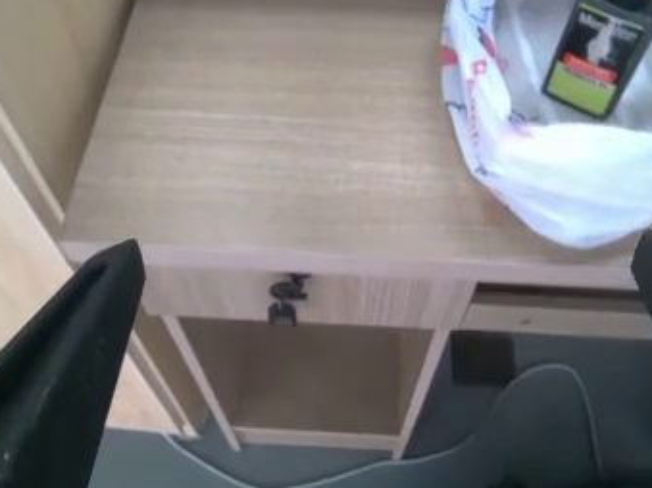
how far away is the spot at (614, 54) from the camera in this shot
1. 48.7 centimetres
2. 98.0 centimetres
1
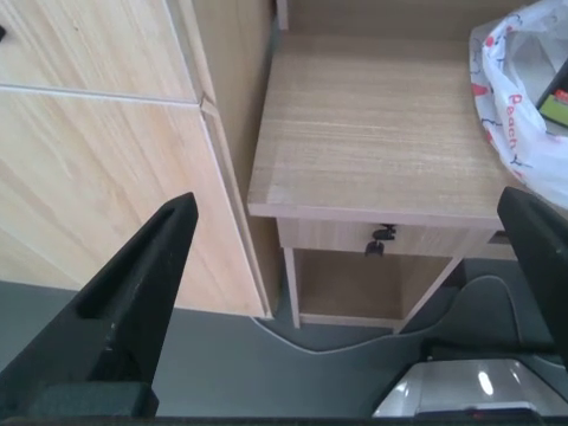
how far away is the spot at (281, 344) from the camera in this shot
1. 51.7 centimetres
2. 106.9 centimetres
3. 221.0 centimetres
2
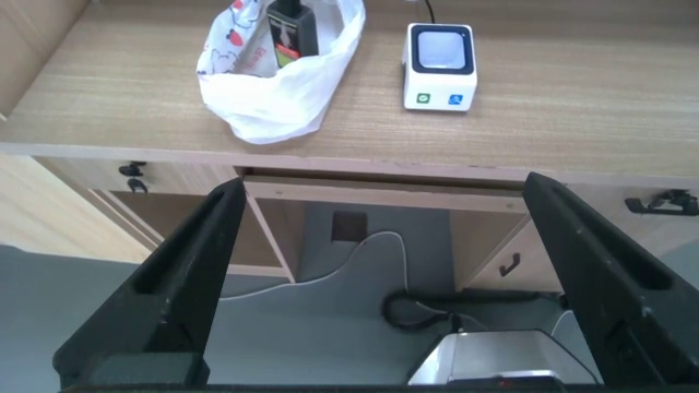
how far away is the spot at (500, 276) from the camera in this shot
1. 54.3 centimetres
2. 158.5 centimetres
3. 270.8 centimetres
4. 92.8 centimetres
4
